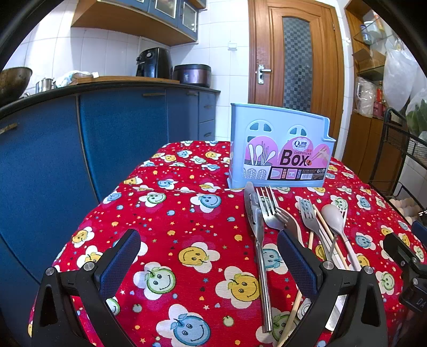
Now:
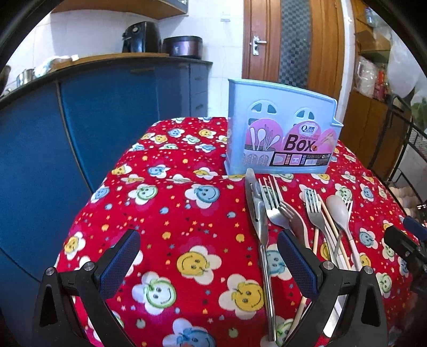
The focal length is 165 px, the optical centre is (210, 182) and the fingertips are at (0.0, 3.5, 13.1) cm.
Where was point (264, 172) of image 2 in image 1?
[262, 185]
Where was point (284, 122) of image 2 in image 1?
[279, 139]
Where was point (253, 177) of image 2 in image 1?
[252, 189]
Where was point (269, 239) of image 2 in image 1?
[265, 239]
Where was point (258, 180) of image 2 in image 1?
[256, 191]
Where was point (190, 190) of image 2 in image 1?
[195, 197]
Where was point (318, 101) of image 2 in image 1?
[310, 119]
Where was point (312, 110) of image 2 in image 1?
[304, 127]
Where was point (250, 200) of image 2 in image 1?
[249, 208]
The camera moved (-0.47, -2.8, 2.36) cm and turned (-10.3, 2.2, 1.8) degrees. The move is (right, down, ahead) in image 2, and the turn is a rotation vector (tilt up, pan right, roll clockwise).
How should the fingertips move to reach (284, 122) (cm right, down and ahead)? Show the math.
Match in image 1: (279, 139)
Lens distortion: too large to triangulate
Depth by eye ≈ 18.4 cm
Right of the camera ≈ 9.4 cm
Down from the camera ≈ -7.6 cm
From the fingertips = (right, down, depth) - fingertips = (9.4, -7.6, 18.4) - (0.0, 3.5, 13.1) = (9.4, -11.1, 5.3) cm
Would closing now pinch that exact spot? no
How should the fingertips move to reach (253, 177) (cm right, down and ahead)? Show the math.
Match in image 1: (252, 189)
Lens distortion: small
Without the rotation = (252, 189) rotated by (10.3, -2.2, -1.8) degrees = (245, 158)
Shift in y = 158 - 177 = -19 px
Pixels from centre = 158 - 182 = -24 px
Depth = (focal length * move down - pixels from centre * move ahead) / shift = (165 * (-2.8) - (-24) * 2.36) / (-19) = (-462 - (-56.64)) / (-19) = -405.36 / (-19) = 21.3 cm
Right of the camera ≈ 5.7 cm
Down from the camera ≈ -0.7 cm
From the fingertips = (right, down, depth) - fingertips = (5.7, -0.7, 21.3) - (0.0, 3.5, 13.1) = (5.7, -4.2, 8.2) cm
Would closing now pinch that exact spot? no
